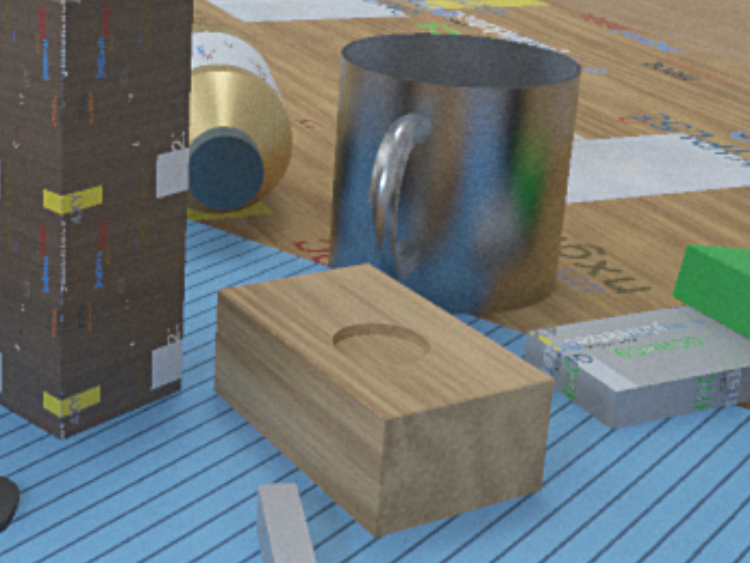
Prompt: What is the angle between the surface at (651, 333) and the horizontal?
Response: 0 degrees.

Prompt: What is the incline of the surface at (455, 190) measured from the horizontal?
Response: 90 degrees.

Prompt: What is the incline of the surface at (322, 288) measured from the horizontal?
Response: 0 degrees.

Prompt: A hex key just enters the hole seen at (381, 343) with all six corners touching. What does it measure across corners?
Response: 27 mm.

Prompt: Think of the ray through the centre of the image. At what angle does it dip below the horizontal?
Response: 22 degrees.

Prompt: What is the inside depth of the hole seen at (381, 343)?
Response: 4 mm.

